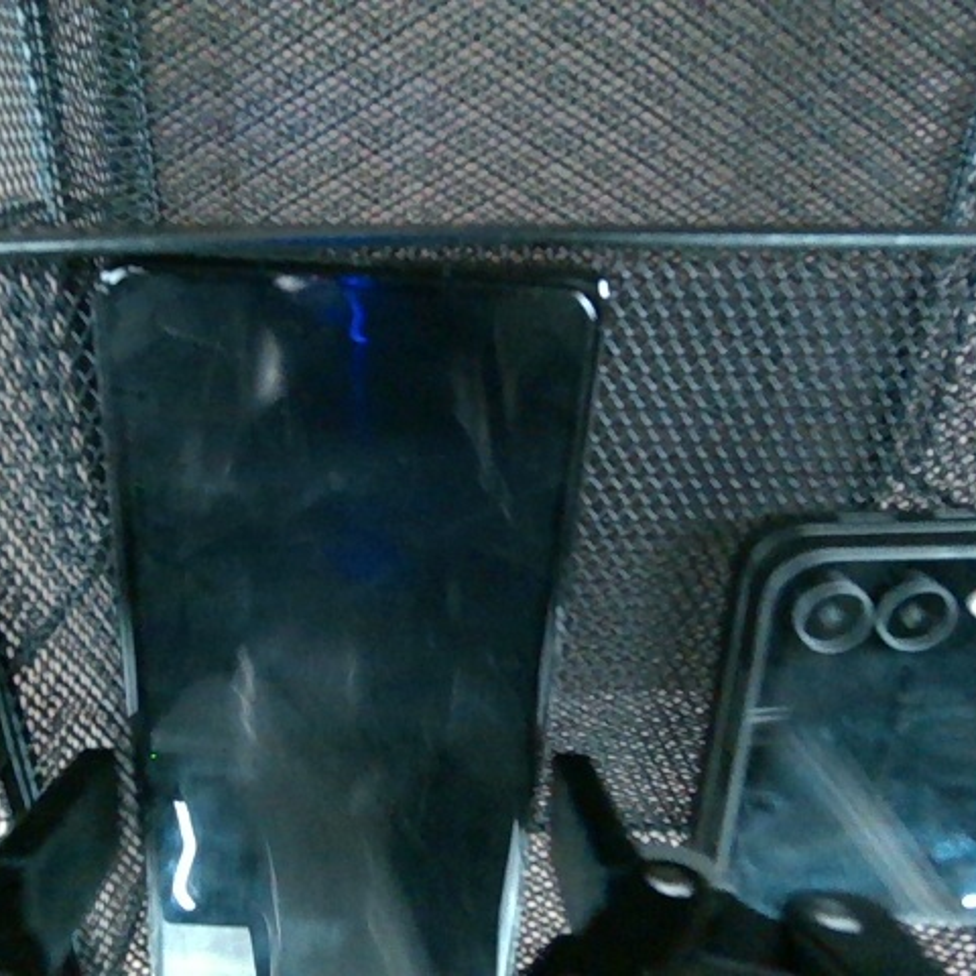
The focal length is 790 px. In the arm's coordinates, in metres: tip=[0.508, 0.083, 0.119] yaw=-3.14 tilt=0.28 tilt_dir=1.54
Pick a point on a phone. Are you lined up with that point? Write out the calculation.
Phone: at (873, 767)
Where the gripper would land: (341, 777)
Error right in the image ~ 0.093 m
Error up in the image ~ 0.023 m
Image right, in the arm's axes = (cos(yaw), sin(yaw)) = (cos(-3.14), sin(-3.14)) = (-1.000, -0.002)
Image up, in the arm's axes = (-sin(yaw), cos(yaw)) = (0.002, -1.000)
Move = error right * image right + error up * image up = 0.093 * (-1.000, -0.002) + 0.023 * (0.002, -1.000) = (-0.093, -0.023) m
Target = tip + move = (0.508, 0.083) + (-0.093, -0.023) = (0.415, 0.060) m
Distance to move = sqrt((-0.093)**2 + (-0.023)**2) = 0.096 m
Lined up (within 0.02 m)? 0.096 >= 0.02, so no
